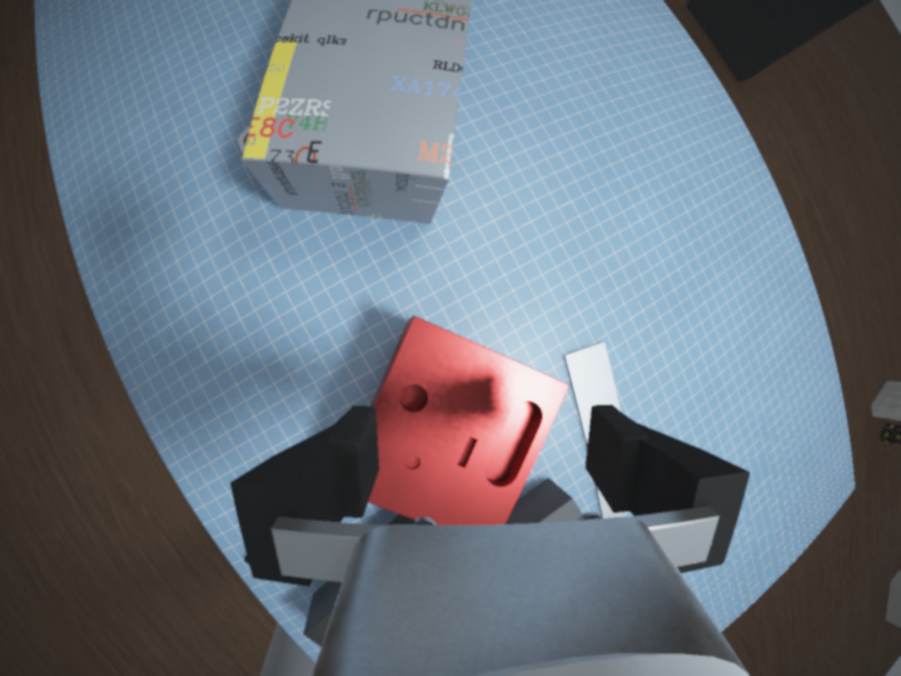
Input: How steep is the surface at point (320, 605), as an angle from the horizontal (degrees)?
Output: 90 degrees
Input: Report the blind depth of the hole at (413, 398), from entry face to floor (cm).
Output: 1.4 cm
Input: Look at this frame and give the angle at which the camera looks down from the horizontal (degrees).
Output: 82 degrees
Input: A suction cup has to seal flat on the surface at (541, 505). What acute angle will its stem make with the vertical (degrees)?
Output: 90 degrees
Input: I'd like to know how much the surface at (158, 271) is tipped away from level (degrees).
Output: 0 degrees
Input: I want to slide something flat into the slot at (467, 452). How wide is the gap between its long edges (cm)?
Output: 0.5 cm
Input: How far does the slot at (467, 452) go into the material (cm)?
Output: 0.6 cm
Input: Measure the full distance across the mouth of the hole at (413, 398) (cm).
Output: 1.4 cm
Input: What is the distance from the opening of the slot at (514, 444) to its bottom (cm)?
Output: 1.3 cm
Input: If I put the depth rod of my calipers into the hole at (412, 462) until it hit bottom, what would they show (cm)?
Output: 0.3 cm
